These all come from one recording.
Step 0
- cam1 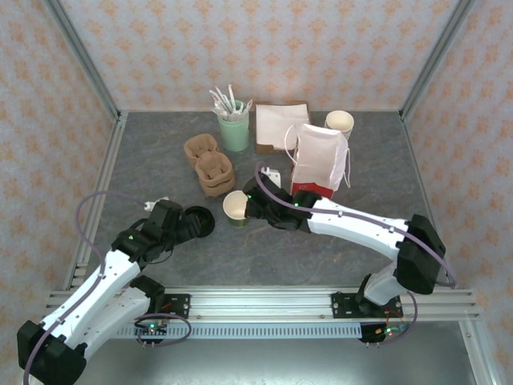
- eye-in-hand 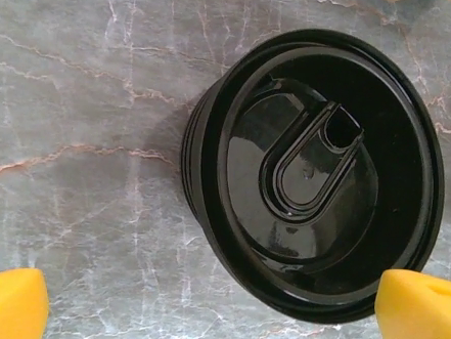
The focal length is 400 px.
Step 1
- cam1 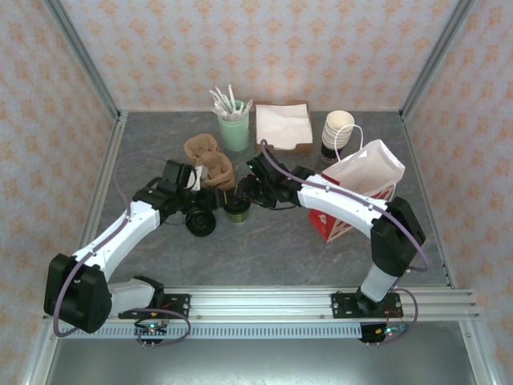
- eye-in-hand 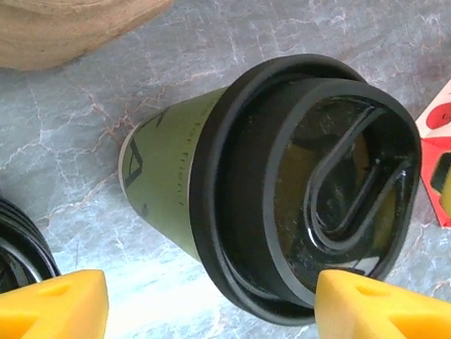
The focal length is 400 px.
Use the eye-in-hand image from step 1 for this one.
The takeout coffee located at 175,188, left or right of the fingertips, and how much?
left 12 mm
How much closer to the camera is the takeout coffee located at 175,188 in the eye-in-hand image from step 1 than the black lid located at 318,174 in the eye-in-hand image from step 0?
26 mm
